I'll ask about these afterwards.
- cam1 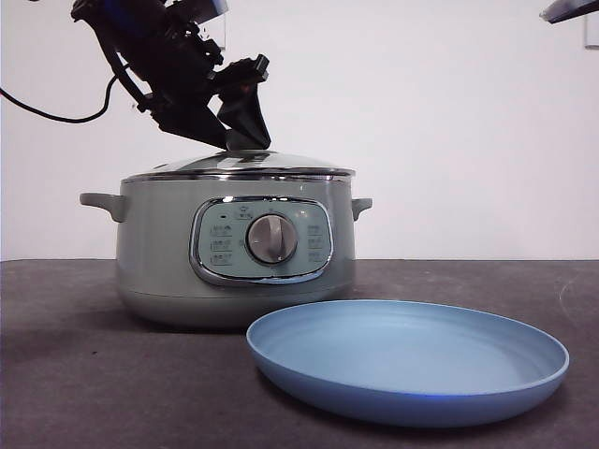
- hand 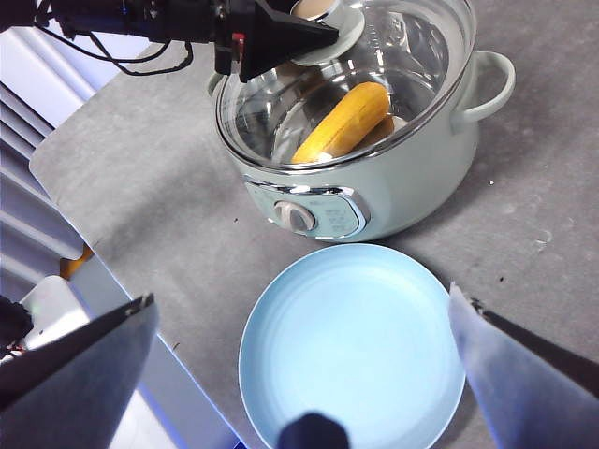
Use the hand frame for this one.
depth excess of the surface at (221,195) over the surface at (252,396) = 0.18 m
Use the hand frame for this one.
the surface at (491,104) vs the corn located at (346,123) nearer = The surface at (491,104)
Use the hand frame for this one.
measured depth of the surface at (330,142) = 0.42 m
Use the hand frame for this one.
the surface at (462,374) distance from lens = 0.33 m
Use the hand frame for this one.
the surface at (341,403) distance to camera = 0.36 m
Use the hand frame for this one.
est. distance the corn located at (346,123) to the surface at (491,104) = 0.14 m
